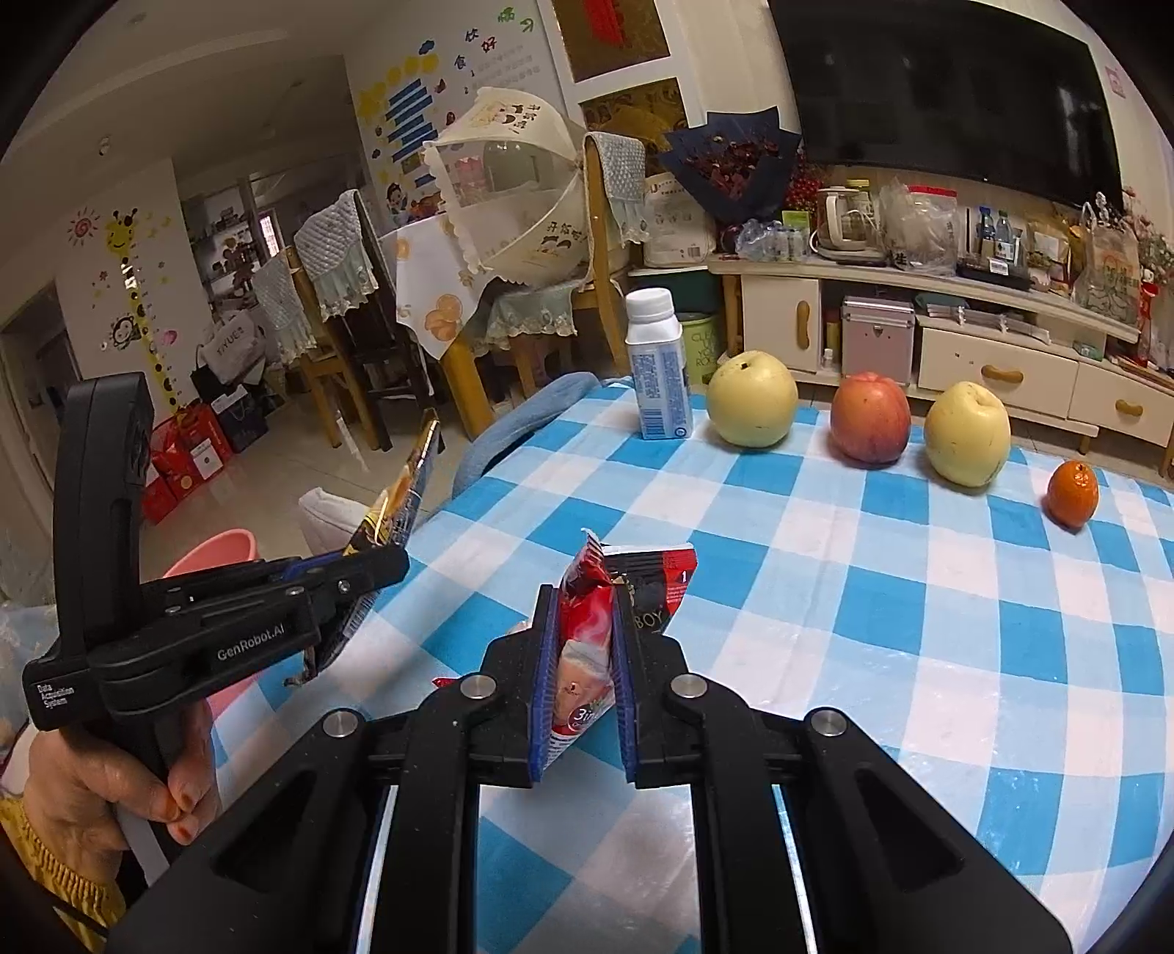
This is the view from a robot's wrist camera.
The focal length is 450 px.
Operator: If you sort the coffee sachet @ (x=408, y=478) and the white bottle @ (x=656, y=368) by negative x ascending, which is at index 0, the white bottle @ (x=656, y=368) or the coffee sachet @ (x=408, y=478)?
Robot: the white bottle
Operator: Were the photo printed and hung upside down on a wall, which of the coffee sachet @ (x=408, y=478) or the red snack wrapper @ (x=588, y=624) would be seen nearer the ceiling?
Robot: the red snack wrapper
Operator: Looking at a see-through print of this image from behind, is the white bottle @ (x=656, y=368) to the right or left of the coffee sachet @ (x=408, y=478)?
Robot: left
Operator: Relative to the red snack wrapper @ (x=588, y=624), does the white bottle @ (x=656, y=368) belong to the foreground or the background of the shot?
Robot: the background
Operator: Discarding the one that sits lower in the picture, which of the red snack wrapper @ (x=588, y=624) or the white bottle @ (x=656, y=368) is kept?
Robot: the white bottle
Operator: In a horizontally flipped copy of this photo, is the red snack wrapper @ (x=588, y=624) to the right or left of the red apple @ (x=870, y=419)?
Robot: right
